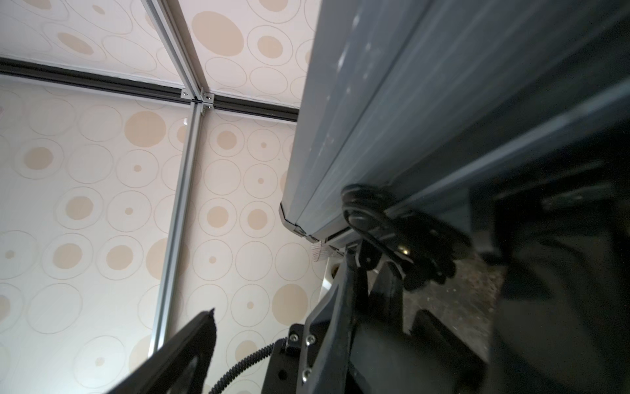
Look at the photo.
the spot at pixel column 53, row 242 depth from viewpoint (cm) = 54.4
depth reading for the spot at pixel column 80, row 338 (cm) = 52.2
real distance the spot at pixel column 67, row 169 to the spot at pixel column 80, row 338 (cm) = 39.6
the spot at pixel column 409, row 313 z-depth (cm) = 27.6
